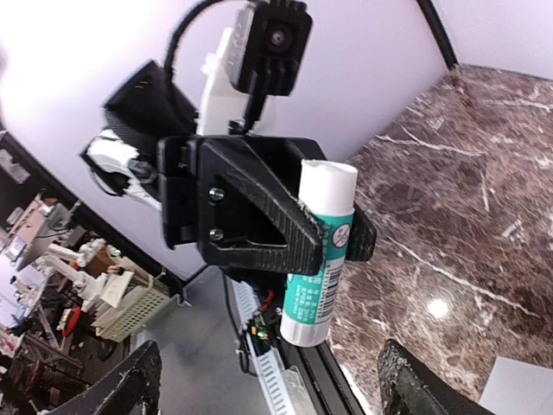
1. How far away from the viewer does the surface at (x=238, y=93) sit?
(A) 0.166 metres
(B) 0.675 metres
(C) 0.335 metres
A
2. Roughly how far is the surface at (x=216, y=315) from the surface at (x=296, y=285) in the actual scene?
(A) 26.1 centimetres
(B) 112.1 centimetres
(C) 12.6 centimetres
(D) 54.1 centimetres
D
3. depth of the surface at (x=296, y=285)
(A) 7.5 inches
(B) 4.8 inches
B
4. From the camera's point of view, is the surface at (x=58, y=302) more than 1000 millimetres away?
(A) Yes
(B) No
A
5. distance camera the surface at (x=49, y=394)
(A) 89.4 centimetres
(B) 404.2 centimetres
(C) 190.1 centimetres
C
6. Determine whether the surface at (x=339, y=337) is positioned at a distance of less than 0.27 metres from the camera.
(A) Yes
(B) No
B
